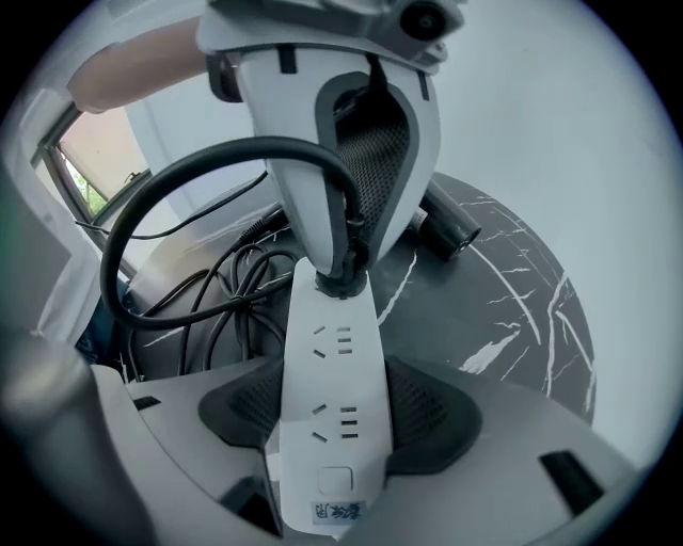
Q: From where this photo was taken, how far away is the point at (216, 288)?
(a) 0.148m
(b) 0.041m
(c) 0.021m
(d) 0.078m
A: a
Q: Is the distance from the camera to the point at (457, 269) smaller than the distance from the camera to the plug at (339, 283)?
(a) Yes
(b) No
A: b
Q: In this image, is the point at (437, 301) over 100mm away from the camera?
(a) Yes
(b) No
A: a
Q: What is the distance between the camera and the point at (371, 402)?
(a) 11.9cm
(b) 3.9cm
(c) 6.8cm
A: c
